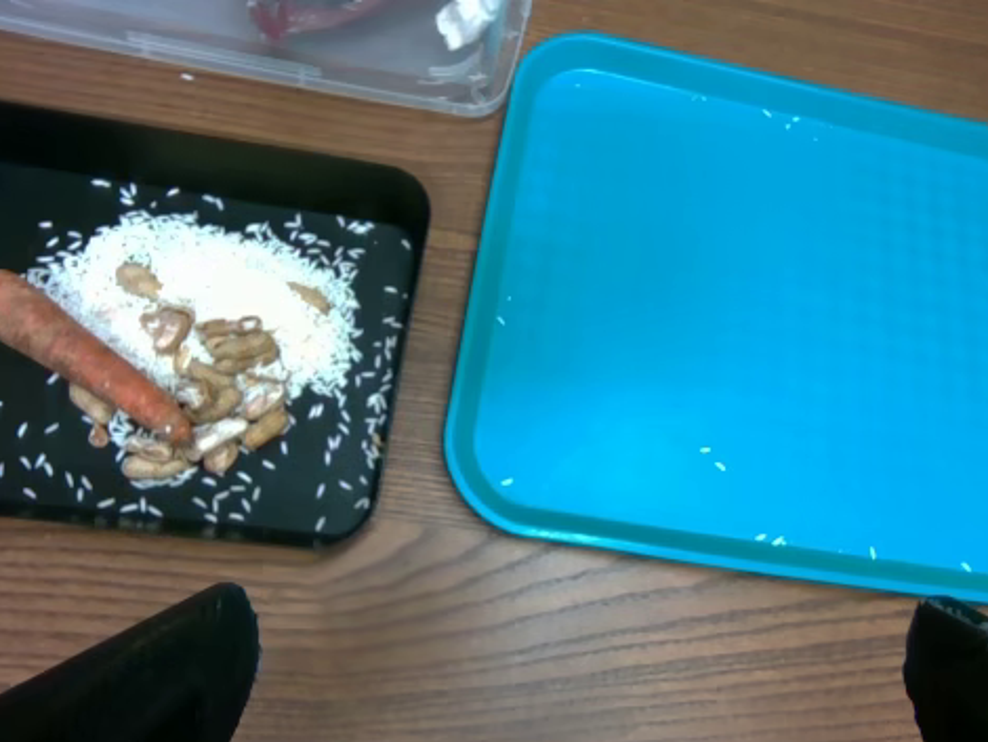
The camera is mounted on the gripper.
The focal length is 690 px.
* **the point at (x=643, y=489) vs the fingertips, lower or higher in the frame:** higher
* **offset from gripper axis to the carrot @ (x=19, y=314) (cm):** 24.7 left, 3.2 down
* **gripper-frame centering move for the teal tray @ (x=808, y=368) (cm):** 12.6 right, 9.1 down
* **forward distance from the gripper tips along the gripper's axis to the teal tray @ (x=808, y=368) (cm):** 27.7
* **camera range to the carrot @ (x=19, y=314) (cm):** 29.6
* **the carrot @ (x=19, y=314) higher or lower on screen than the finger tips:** higher
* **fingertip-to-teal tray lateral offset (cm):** 12.6 right
